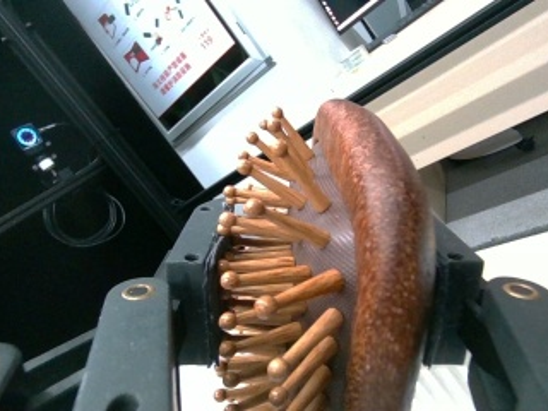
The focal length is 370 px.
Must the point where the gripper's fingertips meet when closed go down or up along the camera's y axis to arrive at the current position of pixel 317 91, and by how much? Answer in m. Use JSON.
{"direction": "up", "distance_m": 0.392}

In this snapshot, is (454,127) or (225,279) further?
(454,127)

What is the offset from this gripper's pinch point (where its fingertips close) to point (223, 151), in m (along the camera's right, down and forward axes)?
(-0.218, -0.229, 1.430)

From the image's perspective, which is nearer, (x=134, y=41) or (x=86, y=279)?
(x=86, y=279)

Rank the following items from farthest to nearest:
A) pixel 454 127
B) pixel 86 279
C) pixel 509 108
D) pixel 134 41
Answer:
pixel 134 41, pixel 86 279, pixel 454 127, pixel 509 108

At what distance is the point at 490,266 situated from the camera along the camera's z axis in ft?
1.06

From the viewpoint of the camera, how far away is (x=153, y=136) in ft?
4.61

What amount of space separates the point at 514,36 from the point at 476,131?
284mm

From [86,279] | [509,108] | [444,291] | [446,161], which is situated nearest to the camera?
[444,291]

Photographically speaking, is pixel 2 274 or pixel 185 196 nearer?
pixel 2 274

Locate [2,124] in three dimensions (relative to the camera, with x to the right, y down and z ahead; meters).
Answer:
(-0.894, -0.268, 1.223)

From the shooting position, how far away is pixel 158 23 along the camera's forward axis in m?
1.34

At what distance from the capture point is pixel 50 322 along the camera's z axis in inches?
46.96

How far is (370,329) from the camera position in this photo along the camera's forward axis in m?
0.07

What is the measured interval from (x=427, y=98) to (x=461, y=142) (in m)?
0.20

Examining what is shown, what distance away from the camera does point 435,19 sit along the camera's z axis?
1.05m

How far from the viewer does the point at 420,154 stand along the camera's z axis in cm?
128.4

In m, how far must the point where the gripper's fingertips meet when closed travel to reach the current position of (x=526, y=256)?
0.28

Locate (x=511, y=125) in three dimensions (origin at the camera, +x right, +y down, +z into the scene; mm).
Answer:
(732, -246, 1133)

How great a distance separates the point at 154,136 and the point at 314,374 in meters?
1.43

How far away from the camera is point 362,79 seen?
1.10 m

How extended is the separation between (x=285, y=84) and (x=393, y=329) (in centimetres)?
130.5

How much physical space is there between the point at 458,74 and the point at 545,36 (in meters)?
0.22

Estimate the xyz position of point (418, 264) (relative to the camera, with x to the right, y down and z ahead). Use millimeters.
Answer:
(26, 11, 66)

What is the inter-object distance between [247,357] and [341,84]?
4.035ft

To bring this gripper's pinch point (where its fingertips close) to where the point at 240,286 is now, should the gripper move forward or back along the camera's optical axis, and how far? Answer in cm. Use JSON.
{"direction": "back", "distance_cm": 2.3}

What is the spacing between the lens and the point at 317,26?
139.5 cm
